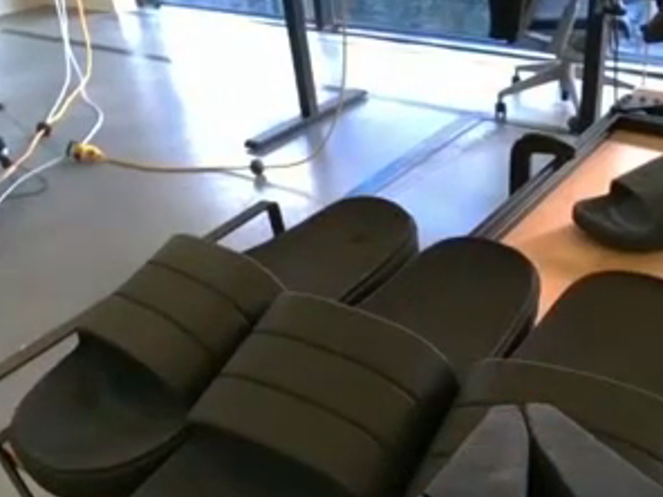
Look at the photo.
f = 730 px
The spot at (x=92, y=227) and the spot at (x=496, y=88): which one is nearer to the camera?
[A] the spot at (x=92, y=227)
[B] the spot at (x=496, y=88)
A
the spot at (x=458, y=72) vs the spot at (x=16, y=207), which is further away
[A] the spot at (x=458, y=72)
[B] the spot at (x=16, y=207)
A
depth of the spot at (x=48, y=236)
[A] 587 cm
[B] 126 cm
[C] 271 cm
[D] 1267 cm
C
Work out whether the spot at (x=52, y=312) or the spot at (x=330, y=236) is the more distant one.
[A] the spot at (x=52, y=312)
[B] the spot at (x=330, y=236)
A
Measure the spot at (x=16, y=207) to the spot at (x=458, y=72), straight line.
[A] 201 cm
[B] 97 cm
A
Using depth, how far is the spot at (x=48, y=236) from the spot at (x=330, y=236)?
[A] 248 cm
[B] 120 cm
A
